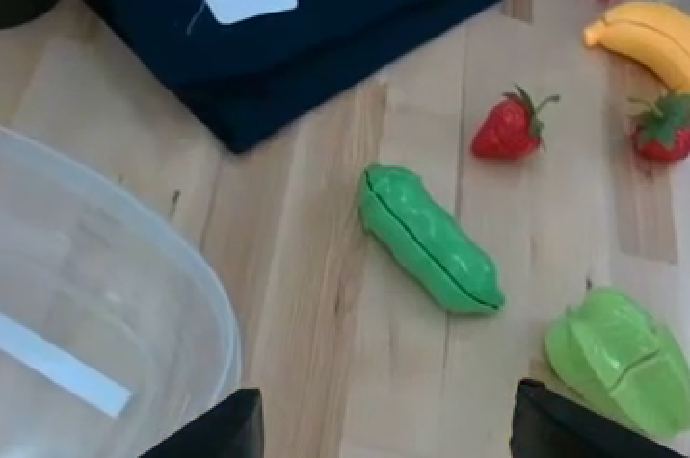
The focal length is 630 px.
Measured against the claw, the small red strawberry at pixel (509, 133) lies right.
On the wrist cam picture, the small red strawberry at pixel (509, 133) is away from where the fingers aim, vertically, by 0.028 meters up.
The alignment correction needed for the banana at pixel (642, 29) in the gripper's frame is 0.183 meters to the right and 0.085 meters up.
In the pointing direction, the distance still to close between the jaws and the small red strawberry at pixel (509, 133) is 0.242 meters.
